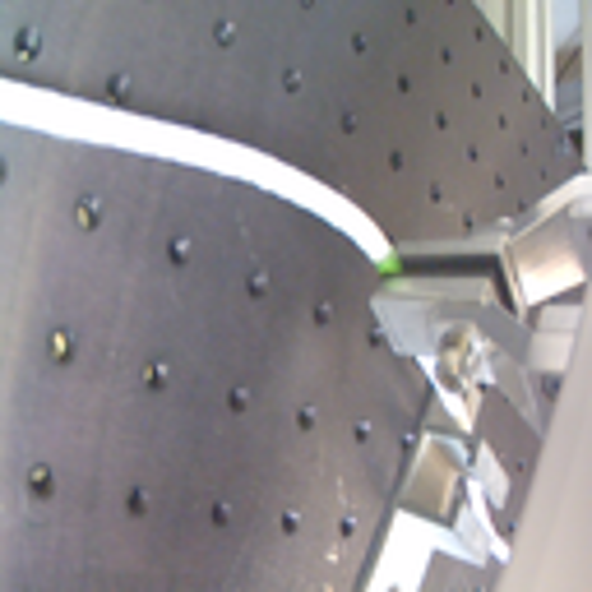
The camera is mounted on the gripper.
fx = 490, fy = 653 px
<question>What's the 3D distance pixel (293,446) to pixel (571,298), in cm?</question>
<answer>~22.3 cm.</answer>
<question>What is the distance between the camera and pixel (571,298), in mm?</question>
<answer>~281 mm.</answer>
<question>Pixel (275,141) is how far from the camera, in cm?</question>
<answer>~14.6 cm.</answer>
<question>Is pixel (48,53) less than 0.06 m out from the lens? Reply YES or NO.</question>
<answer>NO.</answer>
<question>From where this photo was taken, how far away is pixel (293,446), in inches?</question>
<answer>~5.8 in.</answer>
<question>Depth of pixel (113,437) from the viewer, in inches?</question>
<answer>~4.5 in.</answer>
